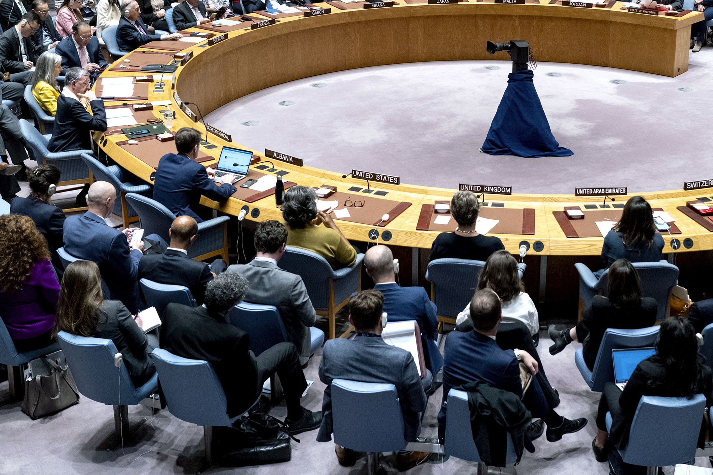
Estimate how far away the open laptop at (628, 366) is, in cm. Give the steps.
Endpoints: (612, 353), (655, 353)
Real size ≈ 20.2 cm
Size in pixels = 655 − 612 = 43 px
Focal length ≈ 1010 px
Depth = focal length × real size / size in pixels = 1010 × 20.2 / 43 = 474.5 cm
